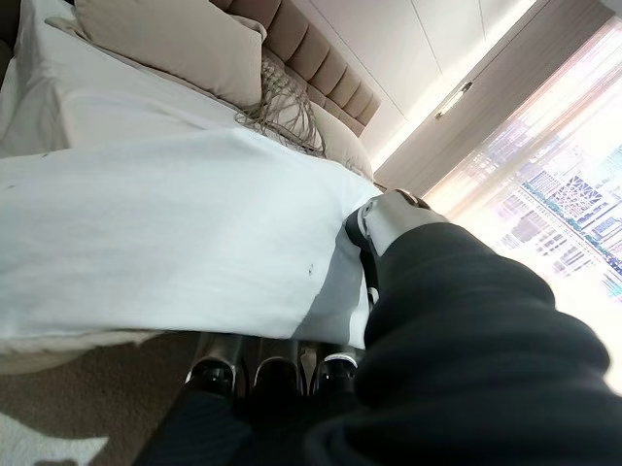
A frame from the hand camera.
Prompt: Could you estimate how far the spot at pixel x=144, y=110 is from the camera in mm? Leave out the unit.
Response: 672

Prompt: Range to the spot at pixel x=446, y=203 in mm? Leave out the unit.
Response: 2708

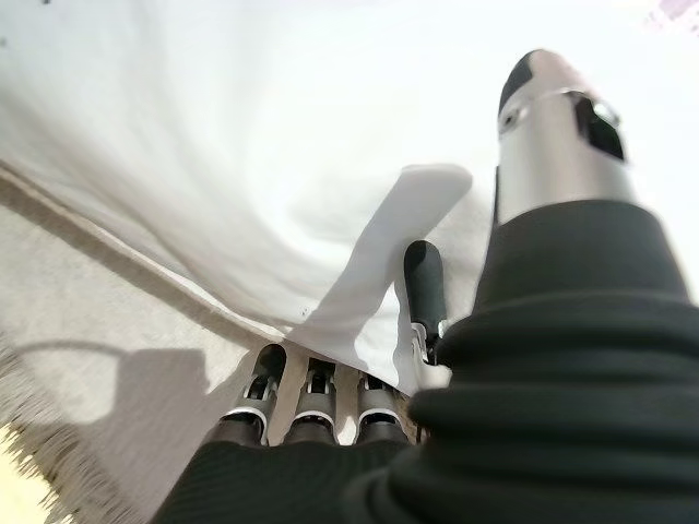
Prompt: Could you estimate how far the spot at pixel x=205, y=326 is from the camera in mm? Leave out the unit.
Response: 164

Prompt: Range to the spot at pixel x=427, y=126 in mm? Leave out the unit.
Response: 131

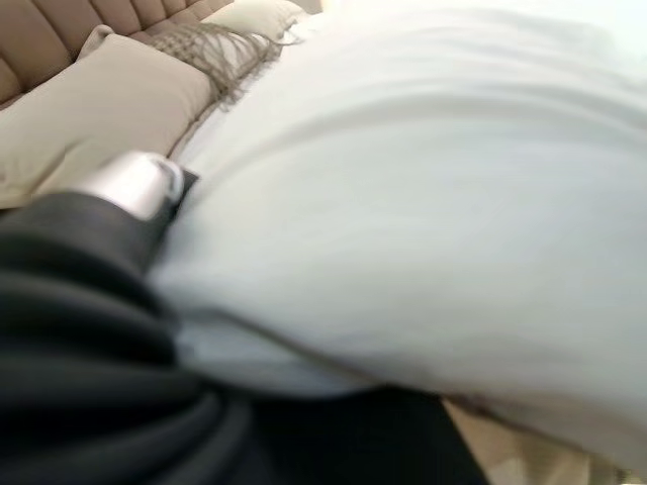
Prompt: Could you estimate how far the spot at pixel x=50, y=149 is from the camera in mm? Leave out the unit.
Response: 637

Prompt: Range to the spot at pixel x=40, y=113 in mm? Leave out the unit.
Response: 669

